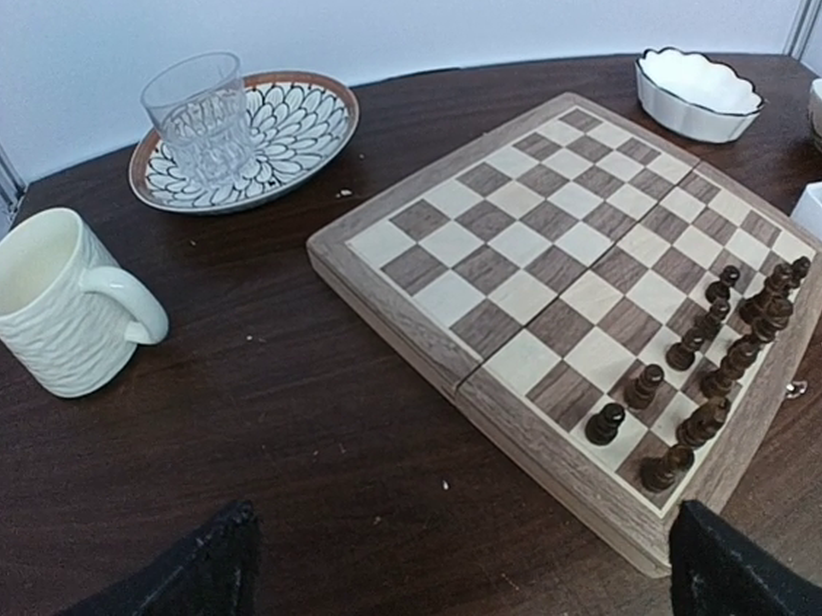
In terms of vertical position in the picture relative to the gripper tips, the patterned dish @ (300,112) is further up.
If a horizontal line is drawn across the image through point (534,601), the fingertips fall above it.
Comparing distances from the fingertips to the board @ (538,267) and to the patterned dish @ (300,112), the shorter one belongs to the board.
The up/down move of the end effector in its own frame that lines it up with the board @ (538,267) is 1.1 inches down.
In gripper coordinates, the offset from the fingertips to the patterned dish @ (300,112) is 6.2 inches to the left, 2.2 inches up and 15.4 inches forward.
